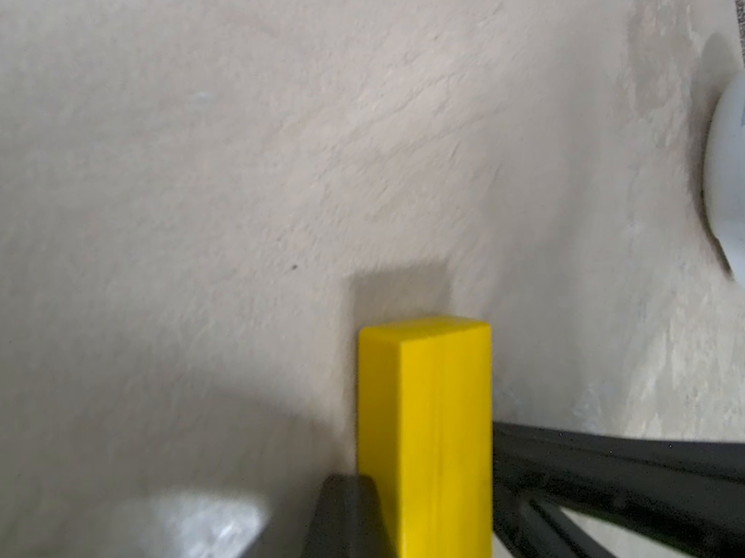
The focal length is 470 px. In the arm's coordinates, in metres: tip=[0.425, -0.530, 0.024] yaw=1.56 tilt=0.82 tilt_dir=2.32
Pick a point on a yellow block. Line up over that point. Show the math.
Yellow block: at (421, 361)
Going straight down, the gripper lands at: (355, 500)
Gap right in the picture ≈ 0.005 m
Gap up in the picture ≈ 0.028 m
Picture right, in the arm's axes = (cos(yaw), sin(yaw)) = (cos(1.56), sin(1.56)) = (0.011, 1.000)
Picture up, in the arm's axes = (-sin(yaw), cos(yaw)) = (-1.000, 0.011)
Move = gap right × picture right + gap up × picture up = 0.005 × (0.011, 1.000) + 0.028 × (-1.000, 0.011) = (-0.028, 0.005) m
Target = tip + move = (0.425, -0.530) + (-0.028, 0.005) = (0.397, -0.525) m
Length of the move = √((-0.028)² + 0.005²) = 0.028 m
Lined up already (within 0.02 m)? 0.028 ≥ 0.02, so no
